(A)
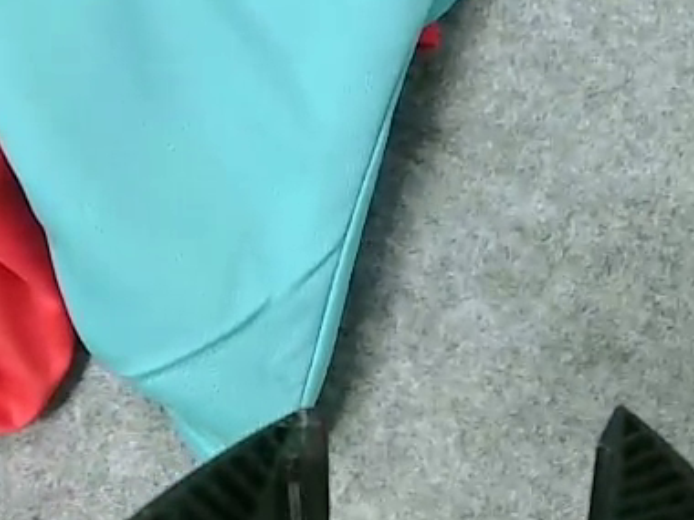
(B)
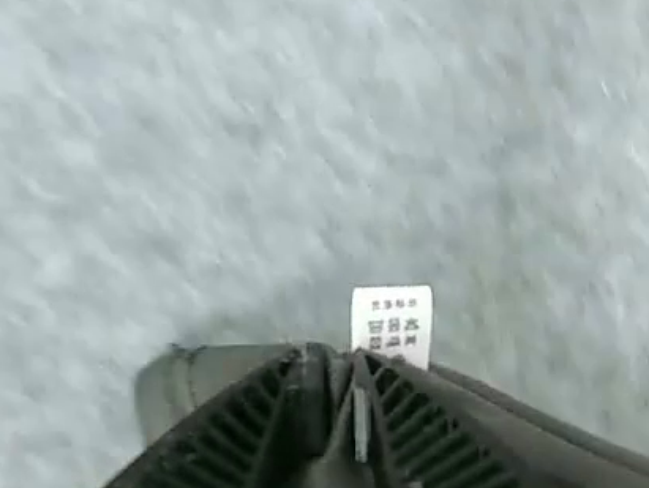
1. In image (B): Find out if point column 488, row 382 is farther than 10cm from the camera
yes
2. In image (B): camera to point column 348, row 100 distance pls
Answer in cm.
It's 18.4cm away.
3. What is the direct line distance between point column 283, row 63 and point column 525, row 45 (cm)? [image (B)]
My estimate is 6.9cm.
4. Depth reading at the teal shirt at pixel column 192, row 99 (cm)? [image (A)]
It's about 17.5cm away.
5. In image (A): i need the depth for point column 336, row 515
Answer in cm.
22.0cm or so.
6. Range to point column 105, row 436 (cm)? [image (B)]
The camera is 15.6cm from point column 105, row 436.
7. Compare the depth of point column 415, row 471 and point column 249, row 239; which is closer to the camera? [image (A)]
Going with point column 249, row 239.
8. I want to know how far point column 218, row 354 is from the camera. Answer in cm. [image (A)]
That's 18.3cm.
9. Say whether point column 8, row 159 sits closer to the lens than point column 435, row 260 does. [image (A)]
yes
